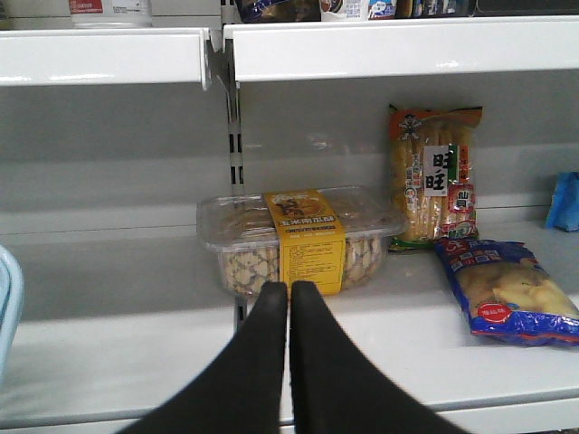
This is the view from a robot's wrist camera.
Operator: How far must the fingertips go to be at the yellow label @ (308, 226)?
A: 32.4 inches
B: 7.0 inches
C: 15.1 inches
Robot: C
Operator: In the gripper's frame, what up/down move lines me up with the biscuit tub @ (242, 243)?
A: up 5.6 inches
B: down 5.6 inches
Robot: B
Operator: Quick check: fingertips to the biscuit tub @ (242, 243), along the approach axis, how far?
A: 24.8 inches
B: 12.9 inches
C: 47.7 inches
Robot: B
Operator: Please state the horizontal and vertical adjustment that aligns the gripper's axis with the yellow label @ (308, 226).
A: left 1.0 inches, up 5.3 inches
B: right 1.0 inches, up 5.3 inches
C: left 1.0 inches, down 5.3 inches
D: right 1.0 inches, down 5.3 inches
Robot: D
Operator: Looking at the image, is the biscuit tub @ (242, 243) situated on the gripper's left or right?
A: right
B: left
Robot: B
